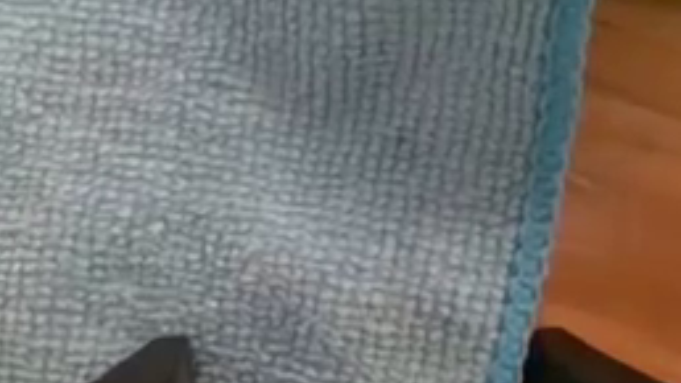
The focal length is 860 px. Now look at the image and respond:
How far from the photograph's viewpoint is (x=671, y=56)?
0.105 m

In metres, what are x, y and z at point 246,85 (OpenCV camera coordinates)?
(-0.012, -0.013, 0.104)

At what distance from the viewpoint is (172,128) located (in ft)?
0.340

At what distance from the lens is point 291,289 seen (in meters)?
0.103

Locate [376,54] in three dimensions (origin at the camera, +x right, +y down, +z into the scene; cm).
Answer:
(0.4, -1.6, 10.2)

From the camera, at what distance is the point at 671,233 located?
0.346ft

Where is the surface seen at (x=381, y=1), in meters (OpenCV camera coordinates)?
(0.005, -0.022, 0.101)

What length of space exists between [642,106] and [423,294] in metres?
0.034

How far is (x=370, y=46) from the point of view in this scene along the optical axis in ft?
0.335

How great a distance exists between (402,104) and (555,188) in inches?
0.80

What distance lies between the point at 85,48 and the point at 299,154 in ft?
0.095

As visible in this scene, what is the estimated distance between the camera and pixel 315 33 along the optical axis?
10.2 centimetres

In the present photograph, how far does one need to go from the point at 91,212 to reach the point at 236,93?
2.3cm

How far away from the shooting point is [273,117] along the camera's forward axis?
0.343ft

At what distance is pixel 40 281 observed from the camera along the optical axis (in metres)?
0.104

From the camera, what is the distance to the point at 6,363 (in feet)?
0.344

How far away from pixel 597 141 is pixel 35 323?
0.073 metres

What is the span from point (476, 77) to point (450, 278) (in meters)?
0.024
